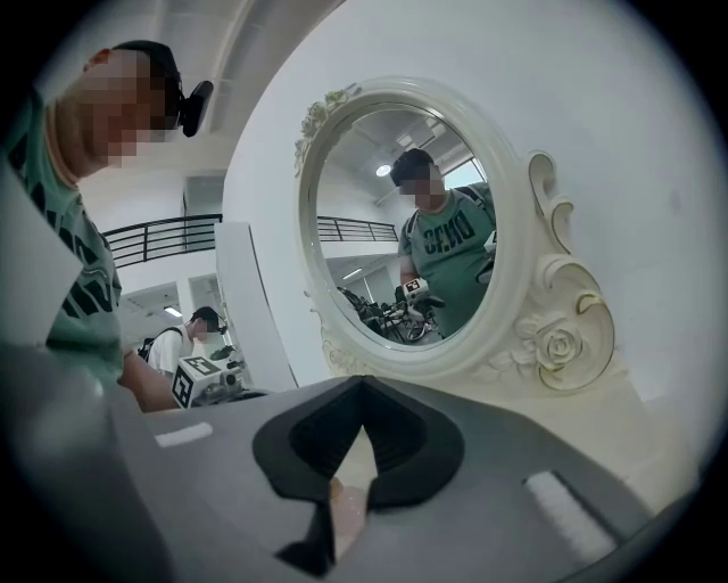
(1) What's the distance from my viewpoint to the spot at pixel (381, 385)? Report lengths in inches. No need to be exact.
Solution: 4
(2) What's the distance from my viewpoint to the spot at pixel (255, 228)? Report lengths in inches. No need to be exact.
Solution: 40
(3) What's the distance from my viewpoint to the spot at pixel (314, 408)? Report lengths in inches. No need to be exact.
Solution: 3
(4) What's the distance from my viewpoint to the spot at pixel (267, 368)? Report lengths in inches. No need to be exact.
Solution: 38
